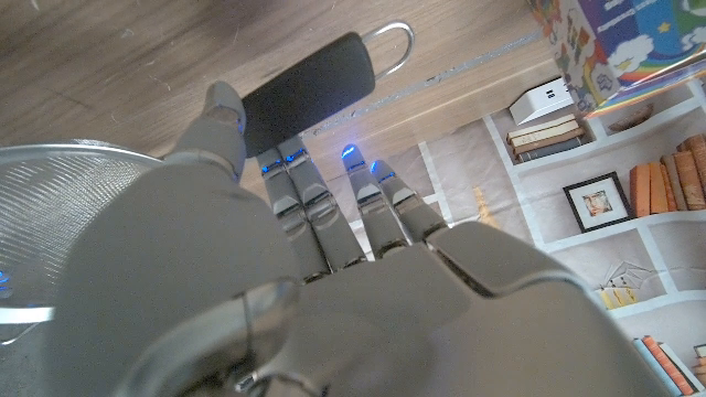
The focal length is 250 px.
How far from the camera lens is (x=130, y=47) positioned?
0.16m

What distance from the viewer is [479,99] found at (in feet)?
1.52

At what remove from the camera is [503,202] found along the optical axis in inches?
21.27

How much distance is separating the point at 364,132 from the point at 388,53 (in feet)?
0.55

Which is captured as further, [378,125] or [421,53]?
[378,125]

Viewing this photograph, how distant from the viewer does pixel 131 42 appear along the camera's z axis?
0.16m

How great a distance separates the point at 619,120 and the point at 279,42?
71.3 centimetres

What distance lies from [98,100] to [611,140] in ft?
2.71

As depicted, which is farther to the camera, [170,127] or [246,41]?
[170,127]

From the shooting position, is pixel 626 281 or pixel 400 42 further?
pixel 626 281

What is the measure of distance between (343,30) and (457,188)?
45.0 centimetres

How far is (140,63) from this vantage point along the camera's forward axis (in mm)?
173

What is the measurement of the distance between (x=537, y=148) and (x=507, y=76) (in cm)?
22.1

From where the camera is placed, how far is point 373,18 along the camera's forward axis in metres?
0.21

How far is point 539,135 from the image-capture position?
0.55 meters

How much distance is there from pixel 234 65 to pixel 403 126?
31.8 centimetres

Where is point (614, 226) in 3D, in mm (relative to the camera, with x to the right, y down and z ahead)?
(550, 42, 508)

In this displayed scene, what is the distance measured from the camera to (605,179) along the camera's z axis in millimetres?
524

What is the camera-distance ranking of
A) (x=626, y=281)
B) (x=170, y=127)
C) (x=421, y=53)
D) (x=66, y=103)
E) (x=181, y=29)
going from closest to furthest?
(x=181, y=29) < (x=66, y=103) < (x=170, y=127) < (x=421, y=53) < (x=626, y=281)

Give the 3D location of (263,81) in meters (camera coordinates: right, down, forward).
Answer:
(-0.078, -0.105, 0.229)

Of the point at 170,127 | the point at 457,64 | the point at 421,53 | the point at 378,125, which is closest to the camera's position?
the point at 170,127

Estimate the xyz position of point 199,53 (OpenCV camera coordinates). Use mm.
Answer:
(-109, -102, 181)

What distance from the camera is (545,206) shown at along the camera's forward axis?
0.53 m
